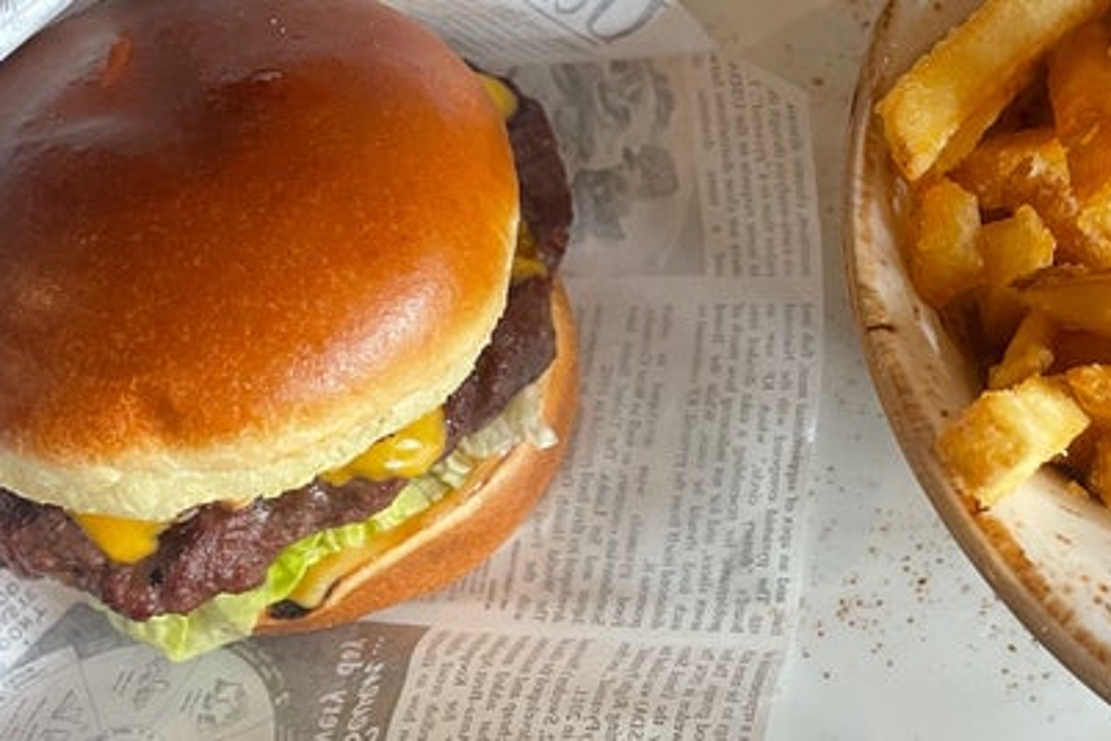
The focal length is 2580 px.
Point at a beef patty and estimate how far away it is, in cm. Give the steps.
Pixel: (310, 507)
Edge pixels: (67, 584), (565, 247)
Span in pixels = √((565 - 67)² + (584 - 247)²) = 601 px
Real span ≈ 10.9 cm
Depth = focal length × real span / span in pixels = 2580 × 10.9 / 601 = 46.8 cm
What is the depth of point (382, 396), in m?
0.445
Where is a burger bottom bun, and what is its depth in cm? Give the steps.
Pixel: (460, 510)
Edge pixels: (286, 634), (576, 341)
Span in pixels = √((576 - 286)² + (634 - 341)²) = 412 px
Real span ≈ 7.8 cm
Depth = focal length × real span / span in pixels = 2580 × 7.8 / 412 = 48.8 cm
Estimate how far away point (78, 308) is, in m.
0.424
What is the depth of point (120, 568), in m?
0.465
